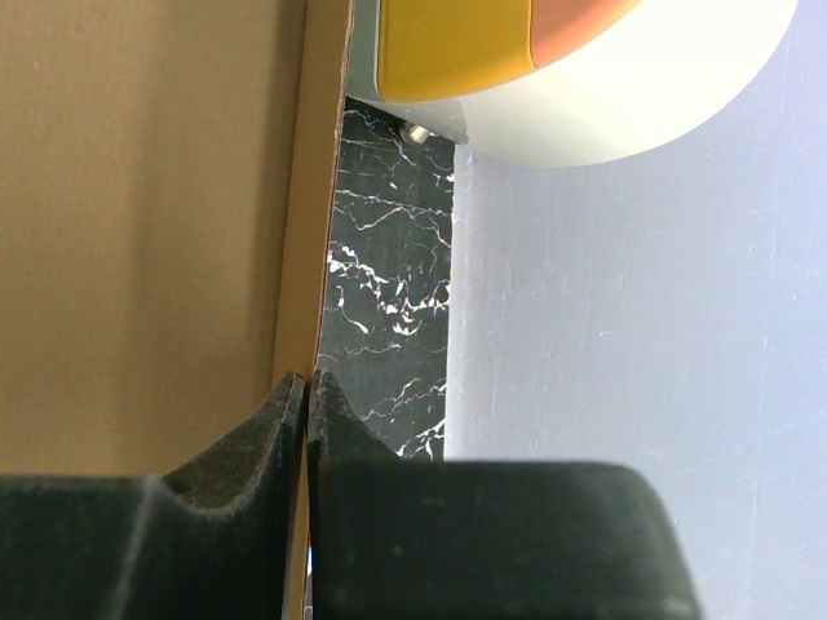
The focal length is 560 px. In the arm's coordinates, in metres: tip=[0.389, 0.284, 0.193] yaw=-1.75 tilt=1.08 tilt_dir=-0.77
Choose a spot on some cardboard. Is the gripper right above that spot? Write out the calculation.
Cardboard: pixel (45, 319)
Spot straight below the gripper: (152, 358)
Gap right in the image ~ -0.027 m
Gap up in the image ~ 0.013 m
Image right, in the arm's axes = (cos(yaw), sin(yaw)) = (cos(-1.75), sin(-1.75)) = (-0.178, -0.984)
Image up, in the arm's axes = (-sin(yaw), cos(yaw)) = (0.984, -0.178)
Move = gap right * image right + gap up * image up = -0.027 * (-0.178, -0.984) + 0.013 * (0.984, -0.178) = (0.018, 0.024) m
Target = tip + move = (0.389, 0.284) + (0.018, 0.024) = (0.407, 0.308) m
Distance to move = sqrt(0.018**2 + 0.024**2) = 0.030 m
Lined up (within 0.02 m)? 0.030 >= 0.02, so no
